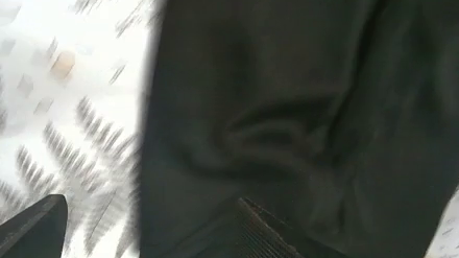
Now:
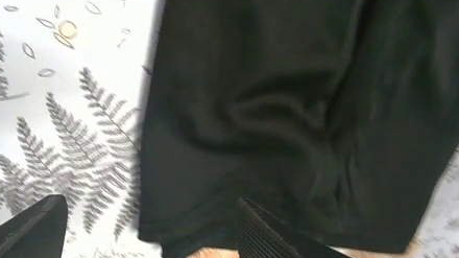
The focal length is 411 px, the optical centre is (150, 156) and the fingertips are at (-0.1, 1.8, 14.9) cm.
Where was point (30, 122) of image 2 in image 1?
[31, 150]
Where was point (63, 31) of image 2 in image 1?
[61, 61]
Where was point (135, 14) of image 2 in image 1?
[130, 44]
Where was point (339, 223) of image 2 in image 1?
[343, 244]
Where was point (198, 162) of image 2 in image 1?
[198, 186]
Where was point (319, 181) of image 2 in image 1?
[321, 205]
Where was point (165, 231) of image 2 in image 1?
[167, 253]
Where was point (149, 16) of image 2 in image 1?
[145, 46]
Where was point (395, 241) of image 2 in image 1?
out of view
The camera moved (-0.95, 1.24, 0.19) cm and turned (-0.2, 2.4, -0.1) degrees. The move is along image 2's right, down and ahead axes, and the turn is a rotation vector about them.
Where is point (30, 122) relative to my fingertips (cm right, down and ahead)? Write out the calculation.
Same point in image 1: (31, 150)
Lens distortion: small
With the camera's turn undone = (31, 150) rotated by (0.2, -2.4, 0.1) degrees = (12, 148)
Shift in y = 148 − 122 = 26 px
Pixels from centre = 148 − 156 = -8 px
Depth = (focal length × move down − pixels from centre × move ahead) ÷ shift = (411 × 1.24 − (-8) × 0.19) ÷ 26 = (509.64 − (-1.52)) ÷ 26 = 511.16 ÷ 26 = 19.7 cm
Right of the camera = (x − centre x) × depth ÷ focal length = (30 − 150) × 19.7 ÷ 411 = -5.8 cm
Down from the camera = (y − centre y) × depth ÷ focal length = (122 − 156) × 19.7 ÷ 411 = -1.6 cm
From the fingertips = (right, down, depth) − fingertips = (-5.8, -1.6, 19.7) − (-0.1, 1.8, 14.9) = (-5.7, -3.4, 4.8) cm
If I closed now, would that point be between the fingertips? no
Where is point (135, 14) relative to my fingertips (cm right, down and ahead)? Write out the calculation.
Same point in image 1: (130, 44)
Lens distortion: small
With the camera's turn undone = (130, 44) rotated by (0.2, -2.4, 0.1) degrees = (113, 42)
Shift in y = 42 − 14 = 28 px
Pixels from centre = 42 − 156 = -114 px
Depth = (focal length × move down − pixels from centre × move ahead) ÷ shift = (411 × 1.24 − (-114) × 0.19) ÷ 28 = (509.64 − (-21.66)) ÷ 28 = 531.3 ÷ 28 = 19.0 cm
Right of the camera = (x − centre x) × depth ÷ focal length = (135 − 150) × 19.0 ÷ 411 = -0.7 cm
Down from the camera = (y − centre y) × depth ÷ focal length = (14 − 156) × 19.0 ÷ 411 = -6.6 cm
From the fingertips = (right, down, depth) − fingertips = (-0.7, -6.6, 19.0) − (-0.1, 1.8, 14.9) = (-0.6, -8.4, 4.1) cm
If I closed now, would that point be between the fingertips? no
